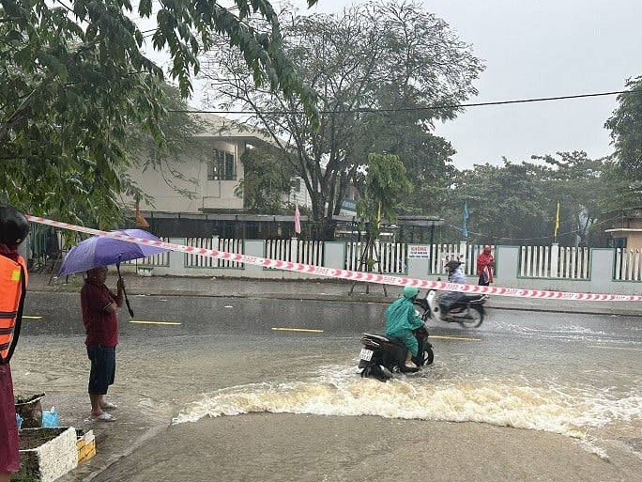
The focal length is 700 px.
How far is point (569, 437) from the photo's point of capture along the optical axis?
19.8ft

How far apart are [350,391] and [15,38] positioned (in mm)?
5195

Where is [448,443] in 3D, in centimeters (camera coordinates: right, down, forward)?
(104, 165, 566)

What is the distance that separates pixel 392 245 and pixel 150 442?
19333 millimetres

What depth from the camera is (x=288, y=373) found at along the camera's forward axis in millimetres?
9122

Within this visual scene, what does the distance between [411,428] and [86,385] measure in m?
4.20

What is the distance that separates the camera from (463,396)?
7.79 m

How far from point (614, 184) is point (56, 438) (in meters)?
41.0

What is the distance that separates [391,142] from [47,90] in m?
24.0

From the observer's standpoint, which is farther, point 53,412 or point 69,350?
point 69,350

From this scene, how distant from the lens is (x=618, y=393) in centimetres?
849

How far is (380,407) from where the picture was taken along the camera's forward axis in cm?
707

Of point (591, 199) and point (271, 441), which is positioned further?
point (591, 199)

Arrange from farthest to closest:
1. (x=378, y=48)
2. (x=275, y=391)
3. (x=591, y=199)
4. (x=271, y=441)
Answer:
(x=591, y=199) → (x=378, y=48) → (x=275, y=391) → (x=271, y=441)

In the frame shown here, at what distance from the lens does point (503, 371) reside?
9.62m

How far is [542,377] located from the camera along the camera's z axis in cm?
930

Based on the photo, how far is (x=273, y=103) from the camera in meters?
27.3

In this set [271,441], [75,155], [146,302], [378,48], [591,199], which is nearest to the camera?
[75,155]

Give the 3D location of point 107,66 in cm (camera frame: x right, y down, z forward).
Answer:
(-130, -106, 432)

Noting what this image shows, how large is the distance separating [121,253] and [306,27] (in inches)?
873

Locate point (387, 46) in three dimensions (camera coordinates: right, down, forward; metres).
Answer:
(2.49, -7.28, 26.79)

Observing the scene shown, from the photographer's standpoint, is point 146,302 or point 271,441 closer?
point 271,441

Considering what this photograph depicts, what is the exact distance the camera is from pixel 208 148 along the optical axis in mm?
32373
